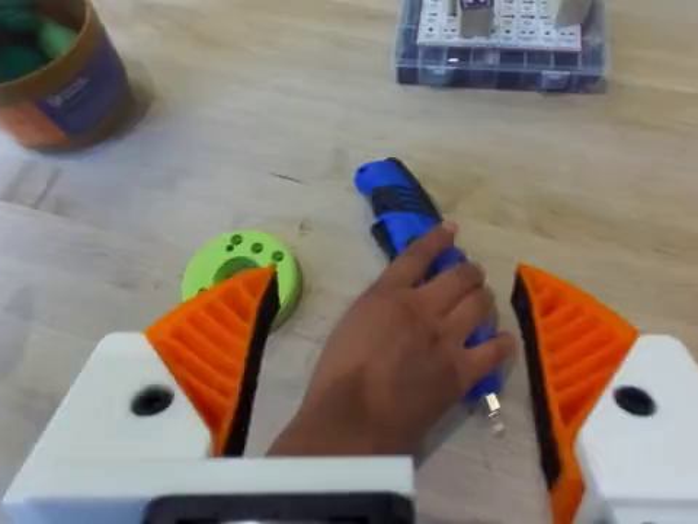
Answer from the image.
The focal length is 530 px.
Operator: Where in the image can you see the screwdriver? Return JSON.
Robot: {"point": [407, 239]}
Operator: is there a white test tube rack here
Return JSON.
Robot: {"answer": false}
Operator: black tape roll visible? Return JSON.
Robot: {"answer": false}
